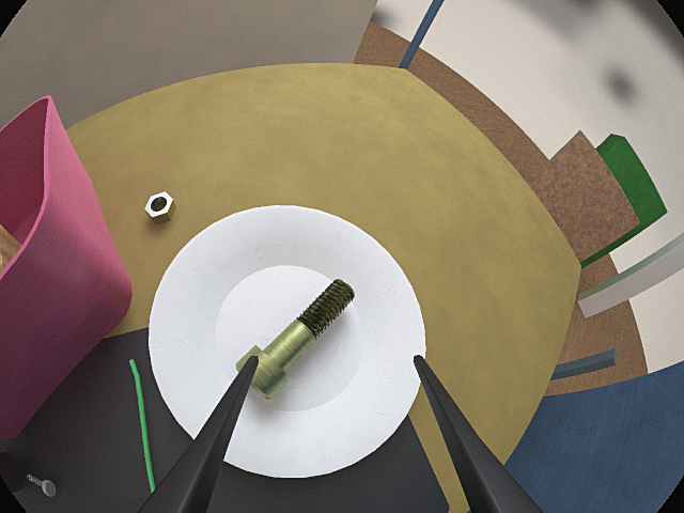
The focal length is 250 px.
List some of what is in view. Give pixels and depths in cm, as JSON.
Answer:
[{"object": "plate", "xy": [253, 304], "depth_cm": 13.7}, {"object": "nut", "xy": [158, 203], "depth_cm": 14.4}, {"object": "bolt", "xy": [296, 339], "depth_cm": 11.6}]

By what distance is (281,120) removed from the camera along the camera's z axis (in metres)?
0.22

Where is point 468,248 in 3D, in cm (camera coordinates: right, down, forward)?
(11.9, -0.8, 21.7)

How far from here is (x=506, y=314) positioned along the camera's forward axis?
7.75 inches

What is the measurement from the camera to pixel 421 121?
30.9 centimetres

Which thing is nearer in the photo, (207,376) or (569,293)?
(207,376)

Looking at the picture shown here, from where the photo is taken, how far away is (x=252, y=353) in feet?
0.35

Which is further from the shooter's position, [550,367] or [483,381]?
[550,367]

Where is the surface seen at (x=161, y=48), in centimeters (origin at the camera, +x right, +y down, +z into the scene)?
(-30.6, -35.3, 24.5)

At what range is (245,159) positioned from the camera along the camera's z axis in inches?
7.38

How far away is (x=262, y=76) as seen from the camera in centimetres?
25.9

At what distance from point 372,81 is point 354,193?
0.860 ft

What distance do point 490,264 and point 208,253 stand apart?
0.778 ft

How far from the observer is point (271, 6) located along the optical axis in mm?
292

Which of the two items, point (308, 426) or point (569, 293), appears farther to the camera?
point (569, 293)

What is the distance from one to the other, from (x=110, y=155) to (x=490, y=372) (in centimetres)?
38.2

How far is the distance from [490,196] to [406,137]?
128 millimetres

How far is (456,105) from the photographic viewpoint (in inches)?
83.79
